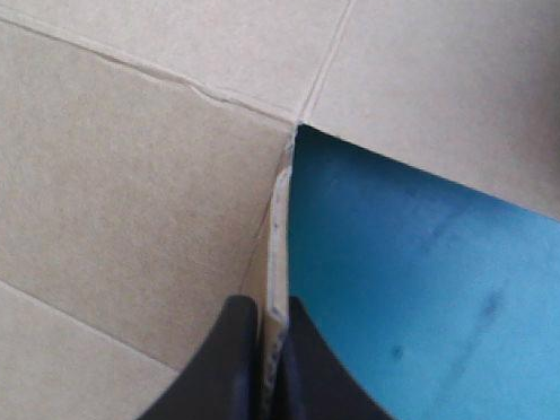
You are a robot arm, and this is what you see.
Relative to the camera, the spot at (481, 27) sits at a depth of 0.21 m.
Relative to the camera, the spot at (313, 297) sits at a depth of 0.22 m.
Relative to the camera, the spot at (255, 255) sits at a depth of 0.22 m.
